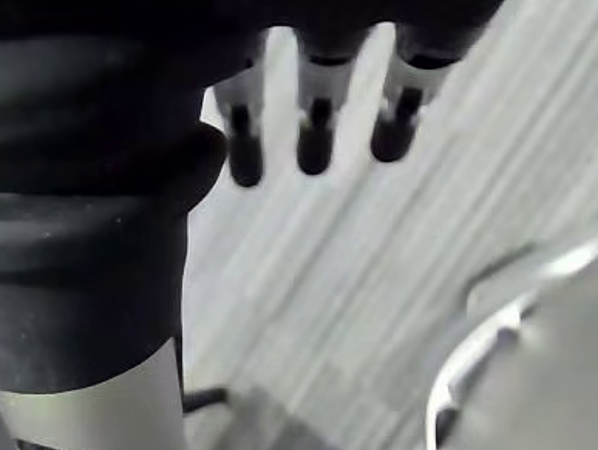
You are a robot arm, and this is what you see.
Q: What's the camera's distance to point 379,415, in mm? Digits only.
A: 588
Q: How do point 546,121 and point 285,214 compare, which is closer to the camera?
A: point 546,121
Q: What's the depth of point 555,98 in this frame, in mm? Digits only.
A: 564
Q: From point 555,98, how far is point 379,415, in mm? Digits only.
A: 434
Q: How much distance separates the camera from point 170,416, in mm? Digits only.
A: 77
Q: For this image, determine the depth of point 345,200. Measure in mm. Digits only.
A: 640
Q: Estimate, in the real 3D scene, the distance from point 285,214 to point 345,200. Measure in mm. Digits only.
A: 89
Q: What's the camera's distance to point 113,53, in mm? Digits only.
A: 44
